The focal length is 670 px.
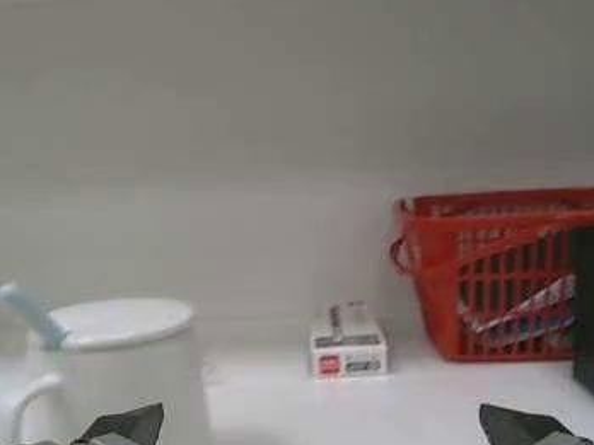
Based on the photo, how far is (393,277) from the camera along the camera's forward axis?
2.203 feet

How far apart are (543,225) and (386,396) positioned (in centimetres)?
16.2

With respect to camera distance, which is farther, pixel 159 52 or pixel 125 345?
pixel 159 52

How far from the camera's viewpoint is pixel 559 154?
2.122 feet

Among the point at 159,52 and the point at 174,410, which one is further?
the point at 159,52

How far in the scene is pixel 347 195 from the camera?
66.5 centimetres

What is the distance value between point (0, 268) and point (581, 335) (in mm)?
567

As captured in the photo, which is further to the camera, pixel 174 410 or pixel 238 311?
pixel 238 311

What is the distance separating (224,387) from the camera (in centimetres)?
49.2

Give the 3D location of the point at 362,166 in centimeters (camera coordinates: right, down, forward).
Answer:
(6.5, -5.4, 66.1)

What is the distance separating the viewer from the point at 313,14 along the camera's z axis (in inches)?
25.39

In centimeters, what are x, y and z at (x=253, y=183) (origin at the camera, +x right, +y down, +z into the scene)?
(-4.3, -3.8, 67.0)

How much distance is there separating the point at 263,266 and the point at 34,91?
289 millimetres

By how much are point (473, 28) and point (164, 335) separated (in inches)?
18.07

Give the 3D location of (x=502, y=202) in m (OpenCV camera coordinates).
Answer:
(0.197, -0.018, 0.642)

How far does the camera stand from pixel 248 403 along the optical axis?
18.09 inches

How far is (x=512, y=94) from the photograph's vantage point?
2.108 ft

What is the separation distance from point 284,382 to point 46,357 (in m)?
0.228

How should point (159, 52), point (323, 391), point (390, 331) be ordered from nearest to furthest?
point (323, 391)
point (390, 331)
point (159, 52)

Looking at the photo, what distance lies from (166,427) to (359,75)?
0.429m

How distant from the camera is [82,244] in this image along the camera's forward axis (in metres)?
0.692

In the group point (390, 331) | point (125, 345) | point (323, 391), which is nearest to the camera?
point (125, 345)

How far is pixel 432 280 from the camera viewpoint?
50.1 centimetres
